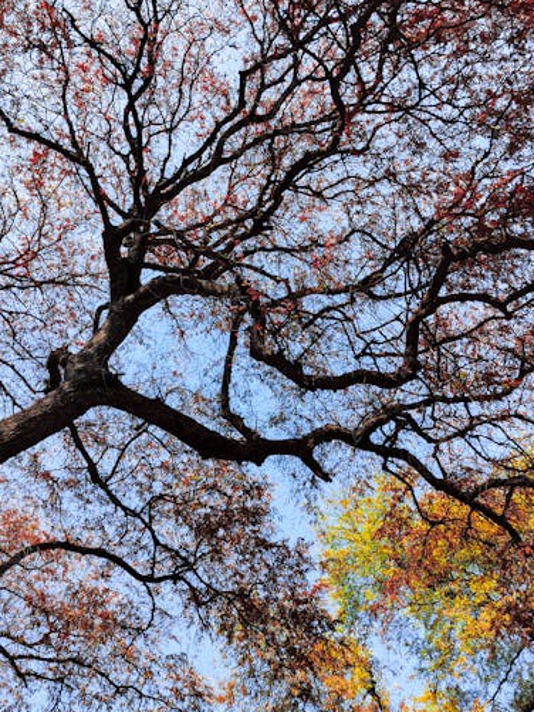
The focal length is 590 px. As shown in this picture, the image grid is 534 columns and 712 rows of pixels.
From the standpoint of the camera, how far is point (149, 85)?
21.0 feet

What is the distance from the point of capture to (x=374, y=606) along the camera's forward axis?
39.0 ft

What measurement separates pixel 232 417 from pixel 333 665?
272cm

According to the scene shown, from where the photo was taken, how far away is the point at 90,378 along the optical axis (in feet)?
15.5

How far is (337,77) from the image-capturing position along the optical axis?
4.74m

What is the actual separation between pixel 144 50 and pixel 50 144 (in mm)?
1384

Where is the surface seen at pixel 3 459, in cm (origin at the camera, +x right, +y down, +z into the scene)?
(-180, 71, 394)

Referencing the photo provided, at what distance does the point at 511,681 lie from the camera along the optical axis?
11059mm

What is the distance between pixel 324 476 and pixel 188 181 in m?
3.54

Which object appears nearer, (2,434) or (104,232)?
(2,434)

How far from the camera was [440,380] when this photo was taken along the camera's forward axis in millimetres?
5271

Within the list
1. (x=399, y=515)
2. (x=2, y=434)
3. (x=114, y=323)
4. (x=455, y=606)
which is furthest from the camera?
(x=455, y=606)

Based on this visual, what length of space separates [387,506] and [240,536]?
5373mm

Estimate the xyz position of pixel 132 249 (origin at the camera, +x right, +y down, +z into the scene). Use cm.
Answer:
(-138, -109, 593)

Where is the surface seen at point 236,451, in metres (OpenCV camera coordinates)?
(-0.27, 0.84, 5.18)

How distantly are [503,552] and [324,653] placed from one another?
2117mm

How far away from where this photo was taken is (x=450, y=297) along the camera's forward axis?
5.25 m

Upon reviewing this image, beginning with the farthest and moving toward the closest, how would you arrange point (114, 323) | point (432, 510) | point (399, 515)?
point (432, 510) → point (399, 515) → point (114, 323)

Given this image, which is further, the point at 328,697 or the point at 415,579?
the point at 415,579

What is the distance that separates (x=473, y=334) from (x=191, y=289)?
313 cm

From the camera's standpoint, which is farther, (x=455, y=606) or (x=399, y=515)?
(x=455, y=606)

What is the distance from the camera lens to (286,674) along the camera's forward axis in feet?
19.1

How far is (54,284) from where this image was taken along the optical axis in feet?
23.0
